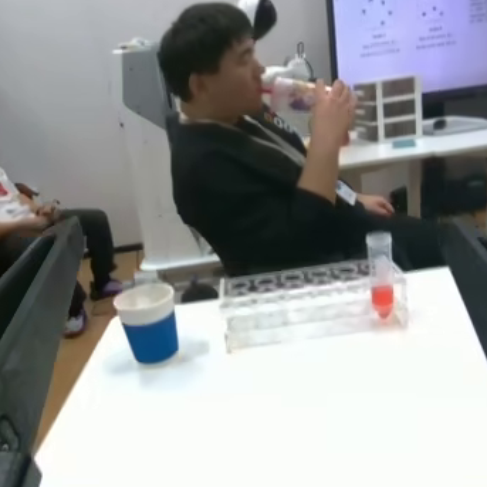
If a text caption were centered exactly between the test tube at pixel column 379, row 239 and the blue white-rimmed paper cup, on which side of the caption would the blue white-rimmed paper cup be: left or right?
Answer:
left
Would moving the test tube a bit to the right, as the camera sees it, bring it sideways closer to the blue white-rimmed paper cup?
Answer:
no
